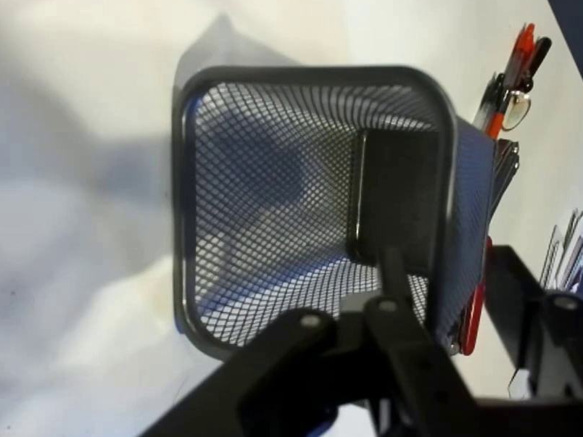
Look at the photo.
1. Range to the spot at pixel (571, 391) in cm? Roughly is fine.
Around 9 cm
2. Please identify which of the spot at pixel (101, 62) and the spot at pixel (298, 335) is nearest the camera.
The spot at pixel (298, 335)
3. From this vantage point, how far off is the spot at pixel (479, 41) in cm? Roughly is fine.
Around 35 cm
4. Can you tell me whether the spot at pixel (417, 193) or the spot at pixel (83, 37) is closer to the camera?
The spot at pixel (83, 37)
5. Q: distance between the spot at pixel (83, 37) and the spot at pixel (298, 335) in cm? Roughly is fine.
Around 11 cm
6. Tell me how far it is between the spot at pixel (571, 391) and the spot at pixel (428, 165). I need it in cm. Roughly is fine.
Around 15 cm
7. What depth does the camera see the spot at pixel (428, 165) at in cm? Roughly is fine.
Around 24 cm
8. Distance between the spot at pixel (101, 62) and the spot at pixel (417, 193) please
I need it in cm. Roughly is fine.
Around 14 cm
